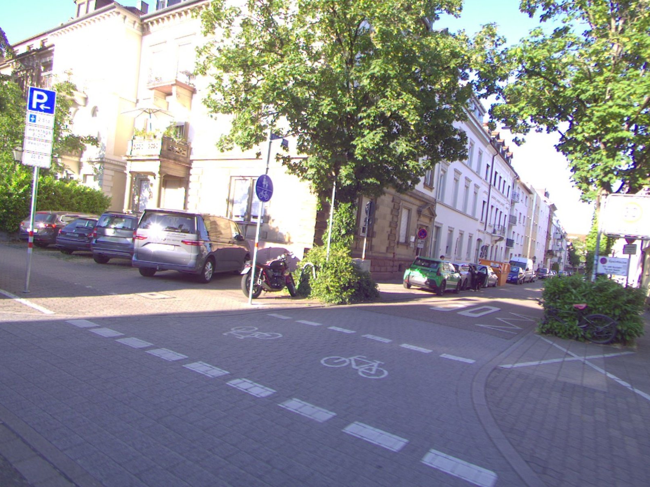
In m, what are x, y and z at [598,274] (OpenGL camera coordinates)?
(6.76, -0.73, -9.47)

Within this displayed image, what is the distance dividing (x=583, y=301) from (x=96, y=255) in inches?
550

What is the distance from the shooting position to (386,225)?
20.1 meters

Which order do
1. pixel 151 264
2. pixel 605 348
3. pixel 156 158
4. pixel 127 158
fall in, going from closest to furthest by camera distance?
1. pixel 605 348
2. pixel 151 264
3. pixel 156 158
4. pixel 127 158

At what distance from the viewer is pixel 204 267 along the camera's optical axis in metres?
11.0

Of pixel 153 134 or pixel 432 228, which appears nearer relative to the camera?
pixel 153 134

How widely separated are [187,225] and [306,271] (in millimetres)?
4039

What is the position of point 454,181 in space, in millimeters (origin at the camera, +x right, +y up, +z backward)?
(9558, 4373, -29073)

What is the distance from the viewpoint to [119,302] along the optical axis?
7.72 meters

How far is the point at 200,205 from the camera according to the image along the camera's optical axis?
62.9 ft

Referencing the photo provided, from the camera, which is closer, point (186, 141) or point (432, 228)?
point (186, 141)

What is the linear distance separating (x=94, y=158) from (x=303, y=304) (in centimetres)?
2093

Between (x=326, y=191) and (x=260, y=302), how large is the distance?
440 cm

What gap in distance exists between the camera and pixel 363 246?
18628mm

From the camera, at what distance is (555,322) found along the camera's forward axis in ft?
29.4

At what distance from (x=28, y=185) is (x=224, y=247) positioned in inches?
444

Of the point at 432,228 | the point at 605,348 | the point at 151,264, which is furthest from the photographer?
the point at 432,228

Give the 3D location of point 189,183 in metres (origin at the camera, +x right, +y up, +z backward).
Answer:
(-7.19, 3.09, -22.11)

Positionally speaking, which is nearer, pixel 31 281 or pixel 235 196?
pixel 31 281

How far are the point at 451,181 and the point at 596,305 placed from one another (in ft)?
67.7

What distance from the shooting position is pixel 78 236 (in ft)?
48.4

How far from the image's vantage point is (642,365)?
260 inches

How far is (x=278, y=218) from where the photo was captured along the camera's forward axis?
16.4m
